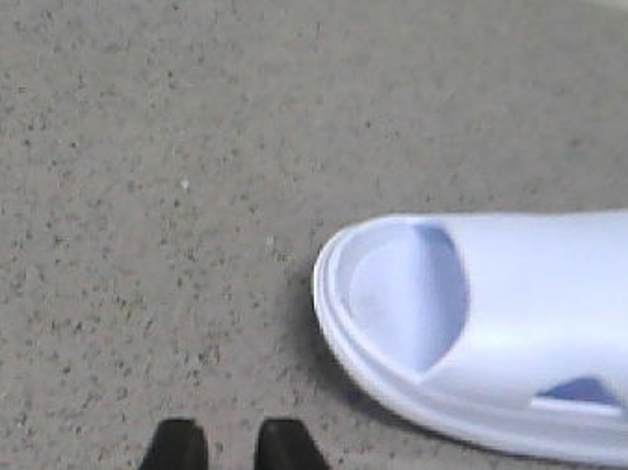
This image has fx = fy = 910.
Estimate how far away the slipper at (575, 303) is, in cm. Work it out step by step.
Physical size ≈ 9.0 cm
Edges: (565, 460), (581, 213)
Apparent size = √((581 − 565)² + (460 − 213)²) = 248 px
Depth = focal length × physical size ÷ apparent size = 910 × 9.0 ÷ 248 = 33.0 cm
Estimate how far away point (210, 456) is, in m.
0.294
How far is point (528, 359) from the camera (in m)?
0.300
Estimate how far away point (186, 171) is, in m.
0.384
